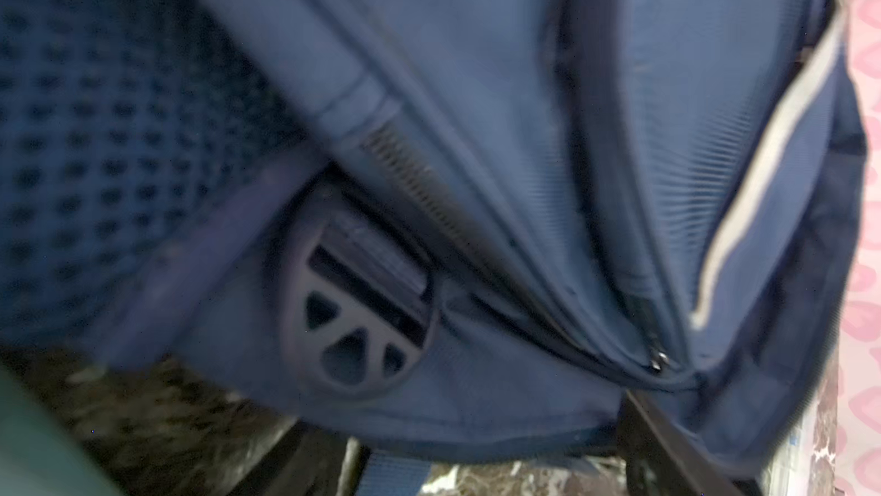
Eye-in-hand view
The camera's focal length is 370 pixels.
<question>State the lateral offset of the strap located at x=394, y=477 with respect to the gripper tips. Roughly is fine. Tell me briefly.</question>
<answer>Best guess: 1 in left.</answer>
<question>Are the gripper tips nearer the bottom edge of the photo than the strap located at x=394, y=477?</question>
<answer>No.</answer>
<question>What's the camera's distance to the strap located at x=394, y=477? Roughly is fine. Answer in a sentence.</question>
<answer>The camera is 5 in from the strap located at x=394, y=477.</answer>
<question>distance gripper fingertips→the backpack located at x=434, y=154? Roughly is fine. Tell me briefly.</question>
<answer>3 in in a straight line.</answer>
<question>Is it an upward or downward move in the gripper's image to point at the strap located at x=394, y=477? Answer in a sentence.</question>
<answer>Shift down, then it points at the strap located at x=394, y=477.</answer>
